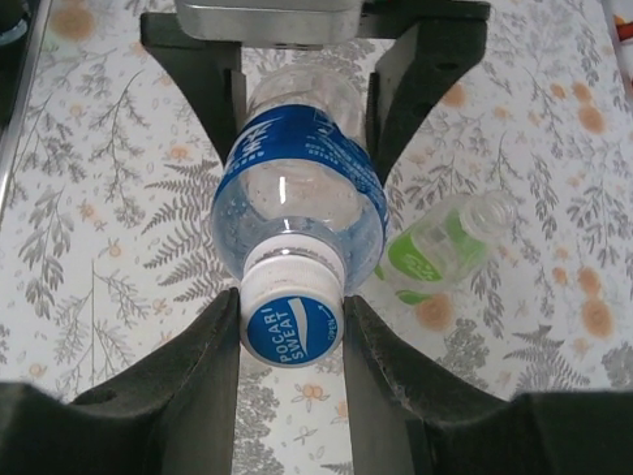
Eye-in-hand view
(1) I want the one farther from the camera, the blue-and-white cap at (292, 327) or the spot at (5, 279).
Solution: It's the spot at (5, 279).
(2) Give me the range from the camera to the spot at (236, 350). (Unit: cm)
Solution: 13.1 cm from the camera.
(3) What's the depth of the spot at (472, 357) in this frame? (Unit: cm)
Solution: It's about 48.5 cm away.
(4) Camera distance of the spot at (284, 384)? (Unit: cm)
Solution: 42.1 cm or so.
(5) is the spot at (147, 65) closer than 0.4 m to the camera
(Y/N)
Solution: N
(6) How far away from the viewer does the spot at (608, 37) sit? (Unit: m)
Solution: Around 0.733 m.
